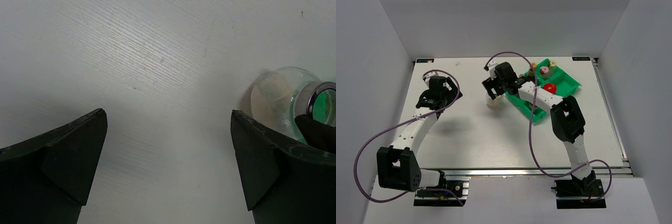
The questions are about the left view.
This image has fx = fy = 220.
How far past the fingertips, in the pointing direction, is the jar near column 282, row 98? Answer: 8.8 centimeters
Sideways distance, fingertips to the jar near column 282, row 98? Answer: right: 14.0 centimeters
